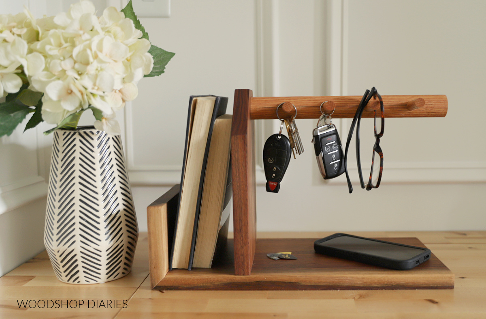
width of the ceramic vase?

11.2 centimetres

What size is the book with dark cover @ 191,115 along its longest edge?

23.4 centimetres

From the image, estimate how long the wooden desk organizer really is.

44.1 centimetres

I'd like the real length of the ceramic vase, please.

20.2 centimetres

